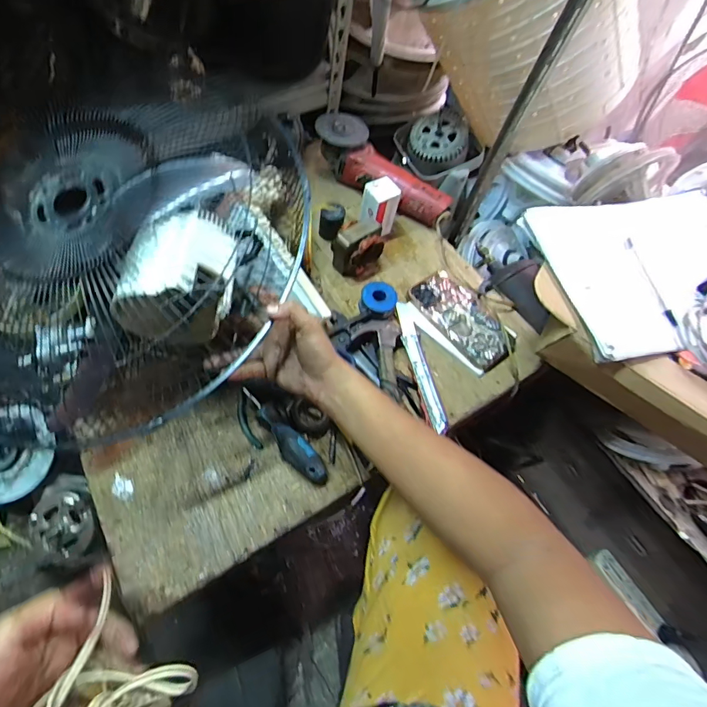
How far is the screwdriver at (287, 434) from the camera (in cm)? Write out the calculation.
Edges: (243, 394), (327, 481)
Physical span across the view: about 15.4 cm
Span in pixels = sqrt((327 - 243)^2 + (481 - 394)^2) = 121 px
Focal length: about 420 px
Distance = focal length * physical span / span in pixels = 420 * 15.4 / 121 = 53.5 cm
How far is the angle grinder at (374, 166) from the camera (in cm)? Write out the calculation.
Edges: (316, 120), (436, 224)
Physical span across the view: about 28.6 cm
Span in pixels = sqrt((436 - 316)^2 + (224 - 120)^2) = 159 px
Distance = focal length * physical span / span in pixels = 420 * 28.6 / 159 = 75.5 cm
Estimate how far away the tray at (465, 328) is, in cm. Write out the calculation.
Edges: (424, 279), (504, 359)
Physical span across the view: about 17.3 cm
Span in pixels = sqrt((504 - 424)^2 + (359 - 279)^2) = 113 px
Distance = focal length * physical span / span in pixels = 420 * 17.3 / 113 = 64.3 cm
